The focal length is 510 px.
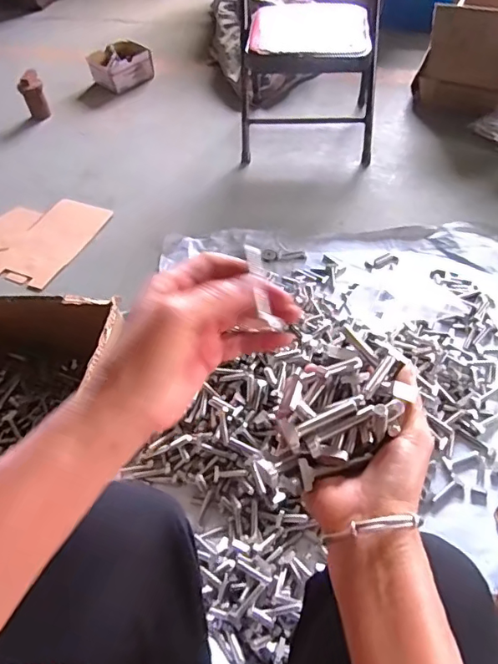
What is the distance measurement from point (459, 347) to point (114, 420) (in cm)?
71.9

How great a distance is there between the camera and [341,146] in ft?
4.21

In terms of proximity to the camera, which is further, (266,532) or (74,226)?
(74,226)

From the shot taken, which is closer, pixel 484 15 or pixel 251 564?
pixel 251 564

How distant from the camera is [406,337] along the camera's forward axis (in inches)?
32.83

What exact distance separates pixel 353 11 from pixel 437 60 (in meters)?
0.27

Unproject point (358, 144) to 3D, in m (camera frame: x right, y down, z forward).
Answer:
(0.287, -0.493, 1.277)

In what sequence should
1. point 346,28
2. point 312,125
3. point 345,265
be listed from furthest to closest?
1. point 312,125
2. point 346,28
3. point 345,265

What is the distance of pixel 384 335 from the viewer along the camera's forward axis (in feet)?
2.75

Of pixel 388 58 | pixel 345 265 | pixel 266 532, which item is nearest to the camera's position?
pixel 266 532

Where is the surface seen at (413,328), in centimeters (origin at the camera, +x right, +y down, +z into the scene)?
(28.2, -0.7, 85.5)

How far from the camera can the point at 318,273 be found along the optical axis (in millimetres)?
1005

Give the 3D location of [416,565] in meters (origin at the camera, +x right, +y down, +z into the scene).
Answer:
(0.097, 0.133, 0.299)

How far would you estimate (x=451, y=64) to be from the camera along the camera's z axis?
1.27 metres

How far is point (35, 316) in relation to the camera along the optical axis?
1043 millimetres

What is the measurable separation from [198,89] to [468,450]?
1335 mm

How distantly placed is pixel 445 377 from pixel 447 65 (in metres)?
0.95

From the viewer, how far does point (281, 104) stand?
1.45 metres

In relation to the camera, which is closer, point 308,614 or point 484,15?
point 308,614

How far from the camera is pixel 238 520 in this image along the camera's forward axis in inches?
27.84

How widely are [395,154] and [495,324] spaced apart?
1.887ft

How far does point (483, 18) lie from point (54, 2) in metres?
2.04

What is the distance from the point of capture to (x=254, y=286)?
0.31 meters
